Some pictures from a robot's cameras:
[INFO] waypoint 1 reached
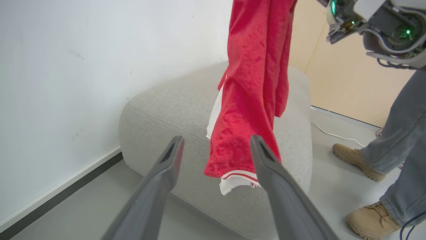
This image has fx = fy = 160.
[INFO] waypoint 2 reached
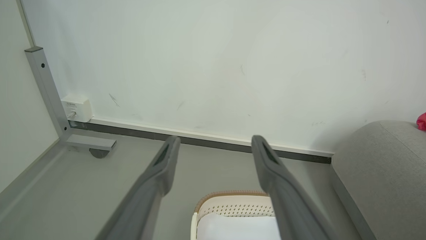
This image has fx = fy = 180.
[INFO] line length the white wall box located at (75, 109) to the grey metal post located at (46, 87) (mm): 184
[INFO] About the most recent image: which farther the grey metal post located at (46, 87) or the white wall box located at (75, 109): white wall box
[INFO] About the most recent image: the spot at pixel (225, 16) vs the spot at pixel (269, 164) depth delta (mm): 461
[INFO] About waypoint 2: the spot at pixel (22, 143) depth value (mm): 466
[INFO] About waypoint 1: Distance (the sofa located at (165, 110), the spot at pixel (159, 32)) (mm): 390
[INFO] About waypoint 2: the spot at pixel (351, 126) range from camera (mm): 739
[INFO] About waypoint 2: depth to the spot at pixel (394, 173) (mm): 452
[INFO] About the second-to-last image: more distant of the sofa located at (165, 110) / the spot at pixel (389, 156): spot at pixel (389, 156)
